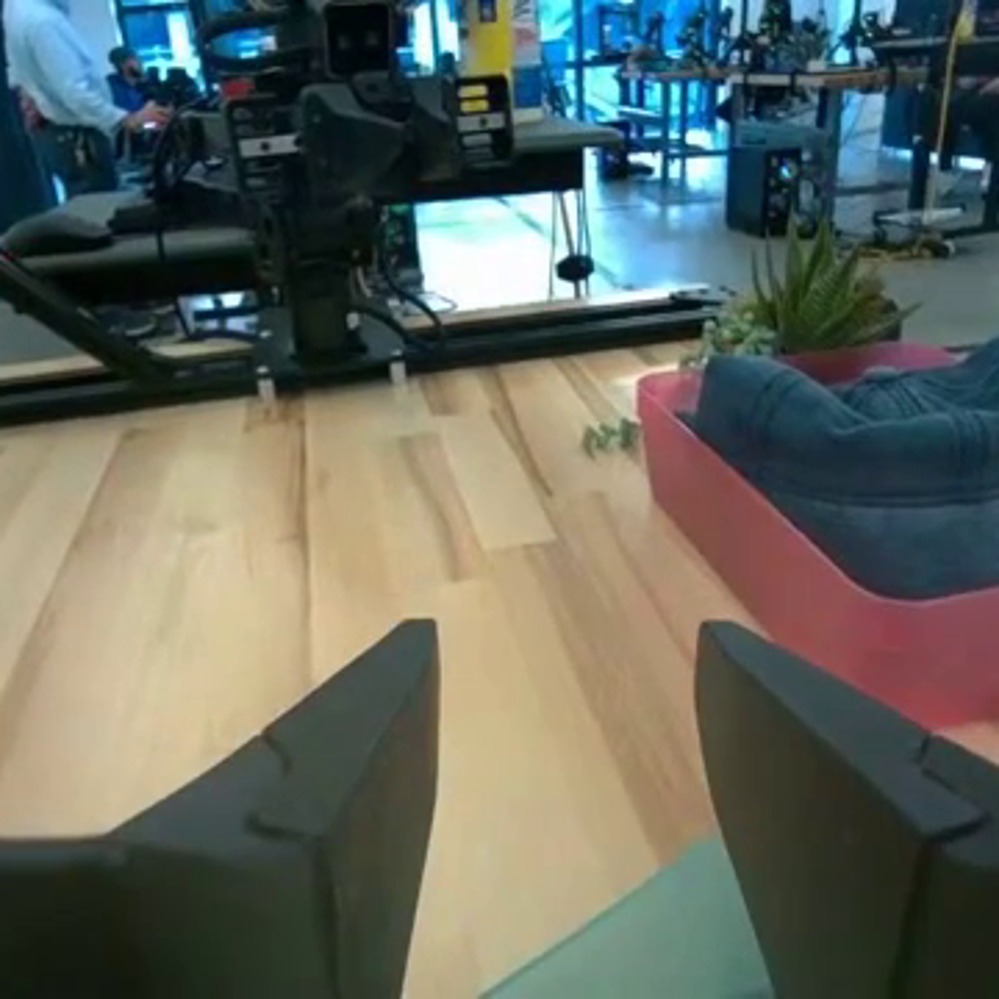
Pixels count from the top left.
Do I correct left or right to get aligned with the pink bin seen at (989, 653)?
right
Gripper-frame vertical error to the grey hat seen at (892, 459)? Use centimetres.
5.8 cm down
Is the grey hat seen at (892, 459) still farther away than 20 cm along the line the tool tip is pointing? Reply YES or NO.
YES
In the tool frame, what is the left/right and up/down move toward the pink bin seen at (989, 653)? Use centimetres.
16.7 cm right, 10.8 cm down
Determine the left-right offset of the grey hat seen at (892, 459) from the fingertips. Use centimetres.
15.4 cm right
